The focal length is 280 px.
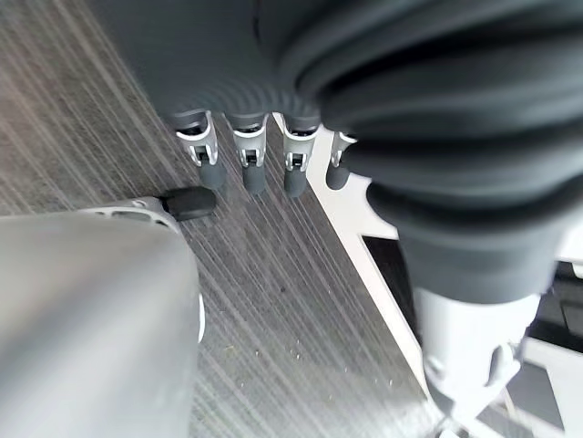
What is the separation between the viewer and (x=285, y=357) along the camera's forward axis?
774 mm

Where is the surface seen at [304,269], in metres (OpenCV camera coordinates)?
(0.018, 0.090, 0.750)

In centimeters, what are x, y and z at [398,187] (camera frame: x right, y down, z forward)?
(2.4, -1.2, 6.9)

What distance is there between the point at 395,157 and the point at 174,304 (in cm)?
14.1

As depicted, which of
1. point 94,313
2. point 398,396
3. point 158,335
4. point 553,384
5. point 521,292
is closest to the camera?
point 521,292

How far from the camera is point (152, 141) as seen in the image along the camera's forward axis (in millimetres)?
595

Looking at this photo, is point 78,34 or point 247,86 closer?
point 247,86

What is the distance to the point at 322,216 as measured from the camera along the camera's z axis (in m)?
0.743

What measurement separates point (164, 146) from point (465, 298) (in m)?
0.649

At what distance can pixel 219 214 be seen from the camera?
66.0 centimetres

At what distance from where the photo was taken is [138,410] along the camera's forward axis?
0.119 m

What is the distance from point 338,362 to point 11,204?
84.6cm

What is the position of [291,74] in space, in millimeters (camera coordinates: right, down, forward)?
(-2, -37, 65)

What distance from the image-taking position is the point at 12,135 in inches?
20.49

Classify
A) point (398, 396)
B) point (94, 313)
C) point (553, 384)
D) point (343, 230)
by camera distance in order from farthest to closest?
point (398, 396) > point (343, 230) > point (553, 384) > point (94, 313)

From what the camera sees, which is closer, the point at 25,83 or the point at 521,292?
the point at 521,292

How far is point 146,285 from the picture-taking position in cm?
14.3

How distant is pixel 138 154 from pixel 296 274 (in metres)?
0.452

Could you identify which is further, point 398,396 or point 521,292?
point 398,396

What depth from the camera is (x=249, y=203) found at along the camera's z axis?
2.222ft

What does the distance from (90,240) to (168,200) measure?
499 mm

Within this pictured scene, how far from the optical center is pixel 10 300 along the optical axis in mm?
101
